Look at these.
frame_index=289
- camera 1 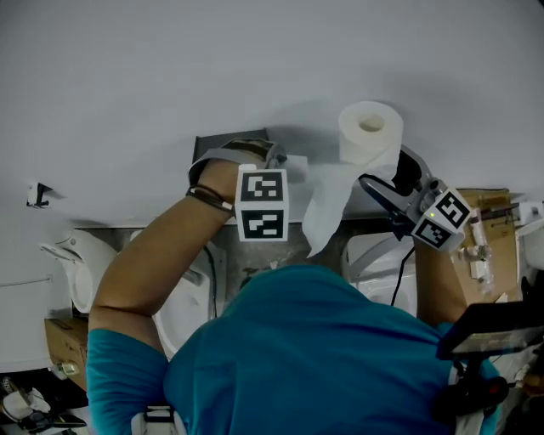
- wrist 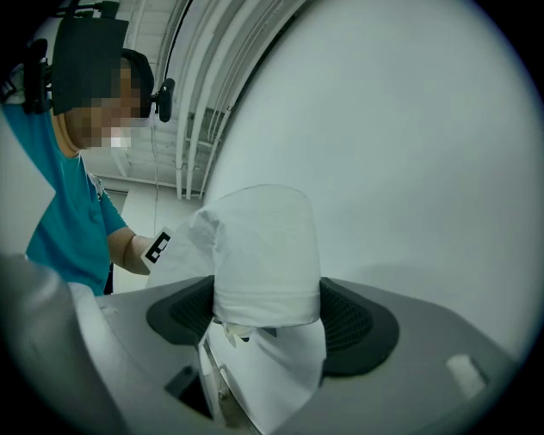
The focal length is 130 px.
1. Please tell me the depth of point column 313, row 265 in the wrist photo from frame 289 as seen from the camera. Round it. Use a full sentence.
The camera depth at point column 313, row 265 in the wrist photo from frame 289 is 0.08 m.
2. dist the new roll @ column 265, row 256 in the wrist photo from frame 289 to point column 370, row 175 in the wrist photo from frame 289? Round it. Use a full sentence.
The straight-line distance between the new roll @ column 265, row 256 in the wrist photo from frame 289 and point column 370, row 175 in the wrist photo from frame 289 is 0.19 m.
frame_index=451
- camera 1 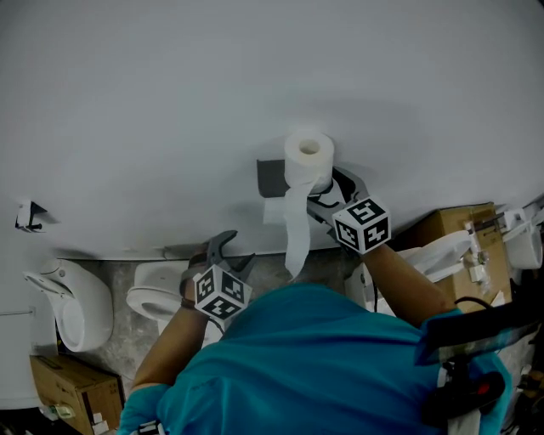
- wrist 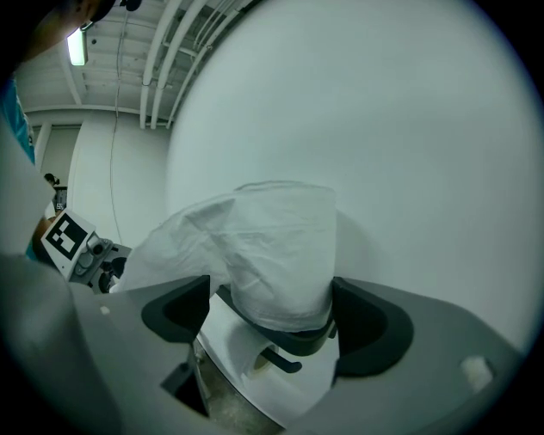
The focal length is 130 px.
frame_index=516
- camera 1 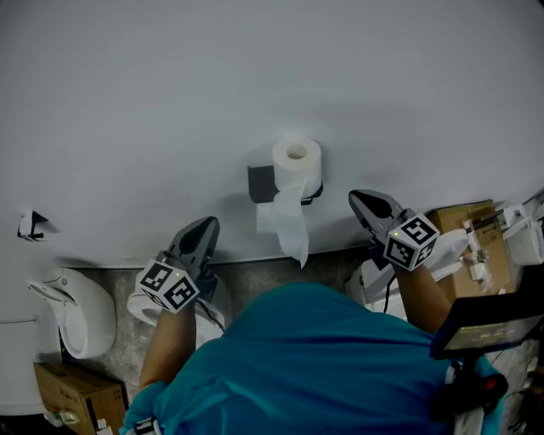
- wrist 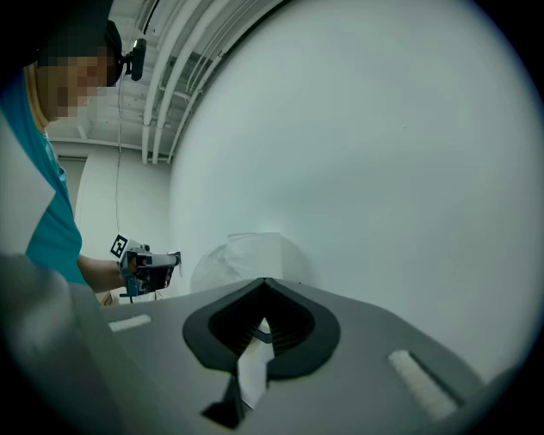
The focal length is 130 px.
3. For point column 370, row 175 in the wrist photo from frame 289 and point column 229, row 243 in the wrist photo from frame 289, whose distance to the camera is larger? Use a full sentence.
Between point column 370, row 175 in the wrist photo from frame 289 and point column 229, row 243 in the wrist photo from frame 289, the more distant from the lens is point column 370, row 175 in the wrist photo from frame 289.
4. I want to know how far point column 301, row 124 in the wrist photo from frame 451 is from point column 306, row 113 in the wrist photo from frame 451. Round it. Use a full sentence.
From point column 301, row 124 in the wrist photo from frame 451 to point column 306, row 113 in the wrist photo from frame 451 it is 0.02 m.
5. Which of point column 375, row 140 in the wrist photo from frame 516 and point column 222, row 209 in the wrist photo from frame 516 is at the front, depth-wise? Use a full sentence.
In the depth comparison of point column 375, row 140 in the wrist photo from frame 516 and point column 222, row 209 in the wrist photo from frame 516, the closer one is point column 375, row 140 in the wrist photo from frame 516.
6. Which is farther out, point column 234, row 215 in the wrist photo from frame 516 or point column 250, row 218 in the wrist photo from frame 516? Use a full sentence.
Looking at point column 234, row 215 in the wrist photo from frame 516 and point column 250, row 218 in the wrist photo from frame 516, the one further back is point column 234, row 215 in the wrist photo from frame 516.
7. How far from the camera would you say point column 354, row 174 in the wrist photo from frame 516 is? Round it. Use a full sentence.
Measured from the camera, point column 354, row 174 in the wrist photo from frame 516 is 0.17 m away.
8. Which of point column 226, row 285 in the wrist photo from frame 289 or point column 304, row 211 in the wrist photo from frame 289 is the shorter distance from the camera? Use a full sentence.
When point column 226, row 285 in the wrist photo from frame 289 and point column 304, row 211 in the wrist photo from frame 289 are compared by distance to the camera, the closer is point column 226, row 285 in the wrist photo from frame 289.
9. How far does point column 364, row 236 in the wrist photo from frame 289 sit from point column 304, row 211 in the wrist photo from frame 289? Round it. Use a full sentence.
The straight-line distance between point column 304, row 211 in the wrist photo from frame 289 and point column 364, row 236 in the wrist photo from frame 289 is 0.14 m.
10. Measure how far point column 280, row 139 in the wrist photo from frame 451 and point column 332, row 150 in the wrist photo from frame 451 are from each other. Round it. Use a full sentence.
The distance separating point column 280, row 139 in the wrist photo from frame 451 and point column 332, row 150 in the wrist photo from frame 451 is roughly 0.09 m.
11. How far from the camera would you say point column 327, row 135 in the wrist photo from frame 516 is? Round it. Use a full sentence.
Seen from the camera, point column 327, row 135 in the wrist photo from frame 516 lies at a depth of 0.20 m.
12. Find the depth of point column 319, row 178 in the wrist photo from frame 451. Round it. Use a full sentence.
Point column 319, row 178 in the wrist photo from frame 451 has a depth from the camera of 0.15 m.
